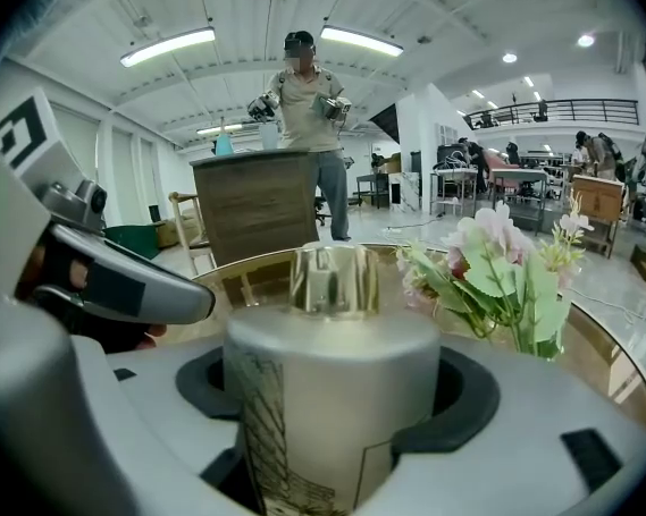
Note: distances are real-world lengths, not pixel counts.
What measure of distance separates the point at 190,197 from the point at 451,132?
5.116 meters

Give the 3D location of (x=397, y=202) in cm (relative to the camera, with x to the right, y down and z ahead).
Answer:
(138.9, -102.8, 291.4)

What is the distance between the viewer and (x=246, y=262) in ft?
1.107

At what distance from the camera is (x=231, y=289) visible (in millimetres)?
331

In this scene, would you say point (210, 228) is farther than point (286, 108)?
No

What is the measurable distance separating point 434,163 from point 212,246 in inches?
134.47

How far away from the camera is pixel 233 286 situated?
332 millimetres

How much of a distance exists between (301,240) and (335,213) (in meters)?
0.604

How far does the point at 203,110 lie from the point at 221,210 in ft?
13.187

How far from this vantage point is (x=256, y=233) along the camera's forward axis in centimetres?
67.4

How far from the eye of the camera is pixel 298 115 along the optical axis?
34.74 inches

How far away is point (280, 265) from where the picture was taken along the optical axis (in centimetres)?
36.5

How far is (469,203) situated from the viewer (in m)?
2.022

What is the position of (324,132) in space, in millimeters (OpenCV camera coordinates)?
(-2, -825, 964)

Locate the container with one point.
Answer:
[325,438]

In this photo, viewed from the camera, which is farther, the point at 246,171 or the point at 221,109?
the point at 221,109

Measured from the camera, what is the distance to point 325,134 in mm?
973

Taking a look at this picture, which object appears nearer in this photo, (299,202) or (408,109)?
(299,202)
